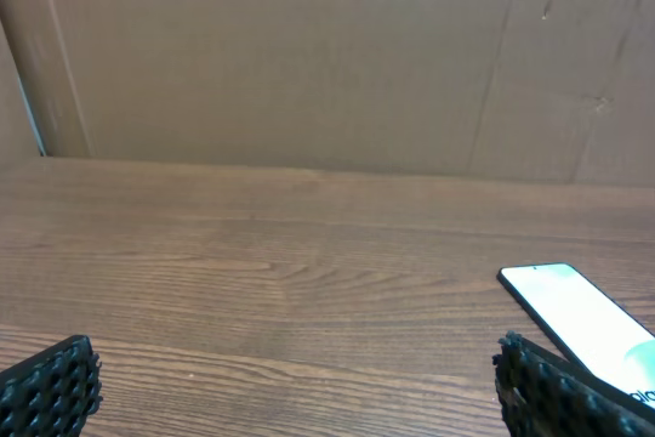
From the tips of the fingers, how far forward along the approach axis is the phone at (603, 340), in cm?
About 16 cm.

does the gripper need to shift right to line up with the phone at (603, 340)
Yes.

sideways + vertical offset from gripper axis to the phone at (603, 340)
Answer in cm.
Right: 25 cm / down: 15 cm.

